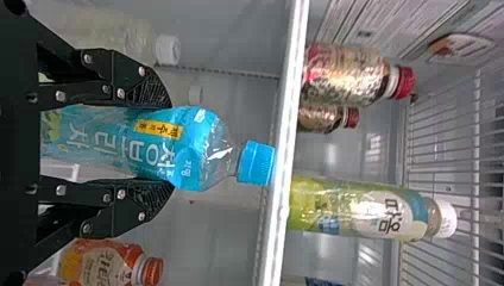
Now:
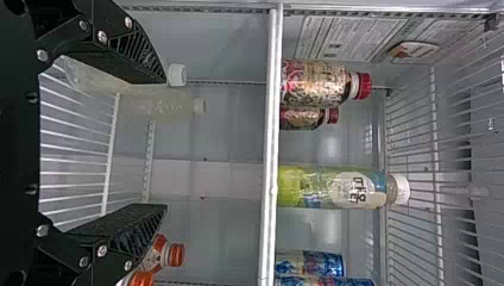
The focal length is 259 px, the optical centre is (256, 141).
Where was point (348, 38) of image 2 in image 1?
[384, 24]
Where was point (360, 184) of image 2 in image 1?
[394, 208]
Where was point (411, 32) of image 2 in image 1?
[466, 21]
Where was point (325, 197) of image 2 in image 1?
[346, 222]
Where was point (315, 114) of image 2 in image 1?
[332, 116]
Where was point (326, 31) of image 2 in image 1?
[358, 12]
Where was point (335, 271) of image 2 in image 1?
out of view
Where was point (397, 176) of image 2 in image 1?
[439, 201]
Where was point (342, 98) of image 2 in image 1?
[376, 95]
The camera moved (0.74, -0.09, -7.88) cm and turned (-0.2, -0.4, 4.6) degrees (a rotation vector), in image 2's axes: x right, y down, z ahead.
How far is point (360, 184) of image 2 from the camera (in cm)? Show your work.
In image 1: (394, 208)
Lens distortion: small
Without the rotation = (394, 208) rotated by (0.2, 0.4, -4.6) degrees = (401, 196)
Disparity in x = 401 - 360 = 41 px
Pixels from centre = 401 - 256 = 145 px
Depth = (focal length * move right - pixels from centre * move ahead) / disparity = (259 * 0.74 - 145 * (-7.88)) / 41 = (191.66 - (-1142.6)) / 41 = 1334.26 / 41 = 32.5 cm
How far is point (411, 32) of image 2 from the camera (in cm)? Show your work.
In image 1: (466, 21)
Lens distortion: small
Without the rotation = (466, 21) rotated by (0.2, 0.4, -4.6) degrees = (459, 3)
Disparity in x = 459 - 411 = 48 px
Pixels from centre = 459 - 256 = 203 px
Depth = (focal length * move right - pixels from centre * move ahead) / disparity = (259 * 0.74 - 203 * (-7.88)) / 48 = (191.66 - (-1599.64)) / 48 = 1791.3 / 48 = 37.3 cm
